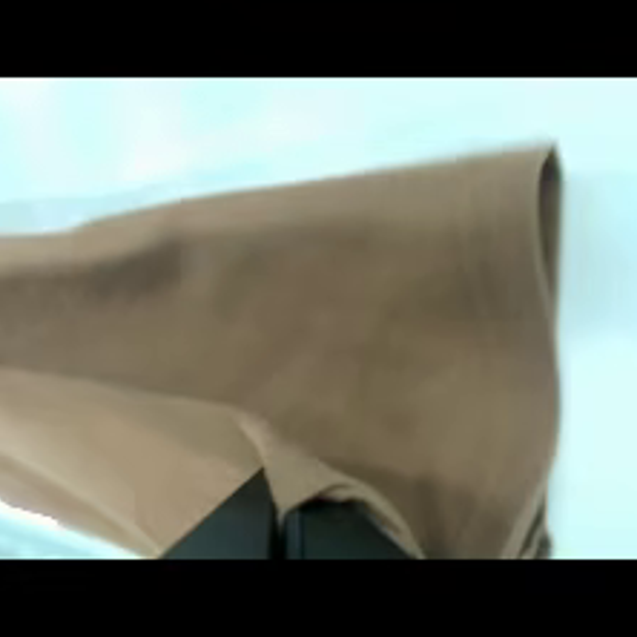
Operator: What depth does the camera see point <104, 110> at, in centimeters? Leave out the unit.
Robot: 27.5
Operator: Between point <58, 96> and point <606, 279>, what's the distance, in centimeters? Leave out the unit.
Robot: 24.0
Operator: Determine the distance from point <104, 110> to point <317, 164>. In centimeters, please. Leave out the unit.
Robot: 11.1
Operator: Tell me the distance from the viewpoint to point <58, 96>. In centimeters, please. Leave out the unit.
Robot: 29.2
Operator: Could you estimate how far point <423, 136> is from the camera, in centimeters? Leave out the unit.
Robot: 19.5
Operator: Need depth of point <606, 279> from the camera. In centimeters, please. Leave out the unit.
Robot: 17.4
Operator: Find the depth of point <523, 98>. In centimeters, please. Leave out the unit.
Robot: 17.7
